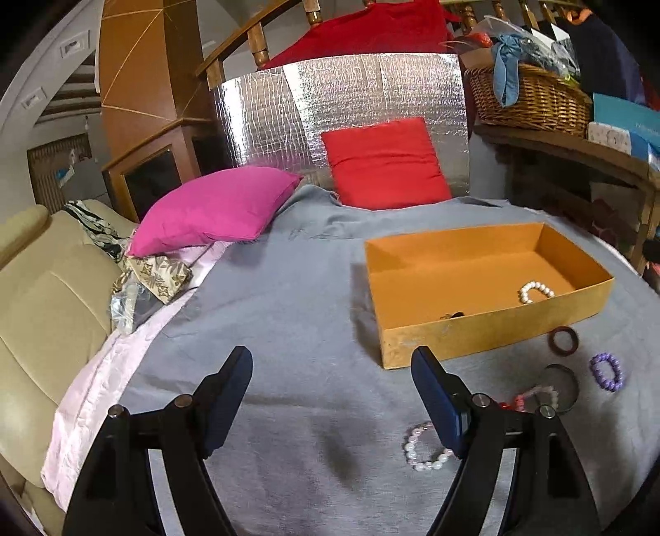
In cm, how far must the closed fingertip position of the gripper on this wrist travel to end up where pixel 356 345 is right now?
17.6

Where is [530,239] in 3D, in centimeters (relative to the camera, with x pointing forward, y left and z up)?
(36.4, -38.2, 8.3)

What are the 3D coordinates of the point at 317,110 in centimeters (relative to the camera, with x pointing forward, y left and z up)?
(81.0, 4.7, 66.3)

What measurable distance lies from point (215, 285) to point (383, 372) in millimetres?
387

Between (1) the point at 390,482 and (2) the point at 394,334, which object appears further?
(2) the point at 394,334

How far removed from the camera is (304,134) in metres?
0.866

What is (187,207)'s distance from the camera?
0.457 m

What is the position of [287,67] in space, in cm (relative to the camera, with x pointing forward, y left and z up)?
(69.4, 16.0, 82.2)

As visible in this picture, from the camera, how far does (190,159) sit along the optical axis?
0.709 m

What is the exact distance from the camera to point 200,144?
0.766 m

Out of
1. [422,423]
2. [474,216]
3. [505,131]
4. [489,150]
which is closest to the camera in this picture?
[422,423]

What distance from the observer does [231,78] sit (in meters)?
0.763

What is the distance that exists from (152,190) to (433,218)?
99.1 centimetres

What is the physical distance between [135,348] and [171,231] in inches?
10.11

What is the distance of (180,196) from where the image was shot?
491 millimetres

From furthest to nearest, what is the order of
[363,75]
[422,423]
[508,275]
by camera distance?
[363,75]
[508,275]
[422,423]

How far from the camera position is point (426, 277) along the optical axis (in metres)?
0.382

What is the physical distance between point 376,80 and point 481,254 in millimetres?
812

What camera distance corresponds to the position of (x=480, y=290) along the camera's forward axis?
1.077 ft

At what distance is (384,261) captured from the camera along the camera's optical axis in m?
0.407

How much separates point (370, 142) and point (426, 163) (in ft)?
0.709

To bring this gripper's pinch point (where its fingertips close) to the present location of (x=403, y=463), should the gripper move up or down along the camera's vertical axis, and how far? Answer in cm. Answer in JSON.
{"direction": "down", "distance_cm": 11.9}

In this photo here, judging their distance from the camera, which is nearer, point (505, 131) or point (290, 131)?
point (505, 131)

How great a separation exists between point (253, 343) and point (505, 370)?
317 millimetres

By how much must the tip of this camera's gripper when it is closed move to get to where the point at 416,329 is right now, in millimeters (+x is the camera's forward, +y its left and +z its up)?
(93, -80, -8)

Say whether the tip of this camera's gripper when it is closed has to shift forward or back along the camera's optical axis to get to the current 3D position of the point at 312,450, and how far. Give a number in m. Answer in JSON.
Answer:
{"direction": "forward", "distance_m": 0.063}

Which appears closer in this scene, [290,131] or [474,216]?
[474,216]
